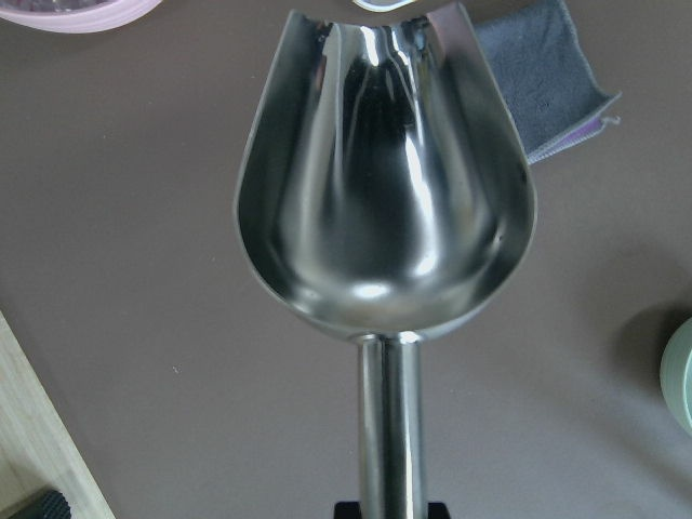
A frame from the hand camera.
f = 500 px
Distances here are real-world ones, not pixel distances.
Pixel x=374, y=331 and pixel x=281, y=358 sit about 12.1in from each other.
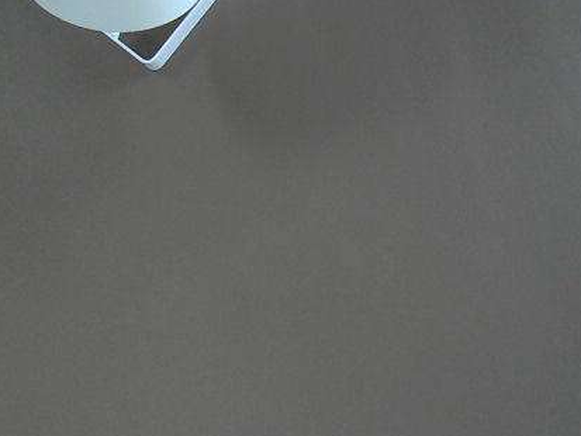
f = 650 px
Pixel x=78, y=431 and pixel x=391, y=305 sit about 6.8in from each other.
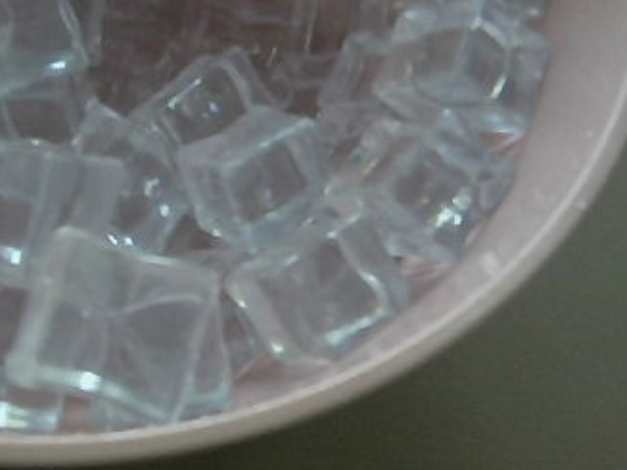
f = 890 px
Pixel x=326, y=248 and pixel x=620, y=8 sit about 3.1in from each other.
